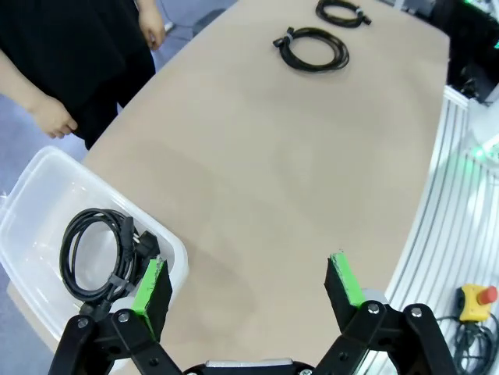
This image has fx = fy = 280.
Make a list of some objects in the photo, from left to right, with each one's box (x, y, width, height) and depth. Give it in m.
clear plastic bin: [0, 147, 189, 193]; 0.432 m
coiled black cable: [59, 209, 83, 107]; 0.354 m
coiled black cable: [273, 27, 76, 46]; 0.554 m
coiled black cable: [316, 0, 56, 28]; 0.615 m

